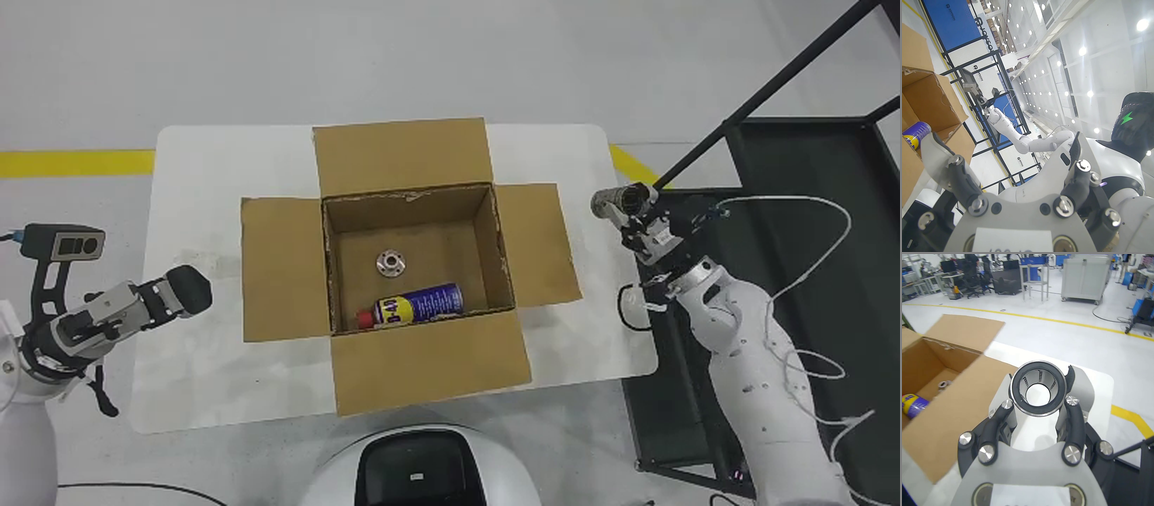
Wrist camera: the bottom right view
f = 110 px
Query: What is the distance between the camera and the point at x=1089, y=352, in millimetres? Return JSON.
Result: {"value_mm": 1411}
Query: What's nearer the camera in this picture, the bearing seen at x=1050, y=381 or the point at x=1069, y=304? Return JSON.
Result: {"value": "bearing seen at x=1050, y=381"}
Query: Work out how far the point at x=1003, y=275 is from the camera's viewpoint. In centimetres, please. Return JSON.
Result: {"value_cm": 313.9}
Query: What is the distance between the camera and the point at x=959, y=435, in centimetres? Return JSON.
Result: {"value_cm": 18.0}
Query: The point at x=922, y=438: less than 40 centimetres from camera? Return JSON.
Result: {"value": true}
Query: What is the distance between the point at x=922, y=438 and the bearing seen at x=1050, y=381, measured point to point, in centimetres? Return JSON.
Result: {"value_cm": 22.4}
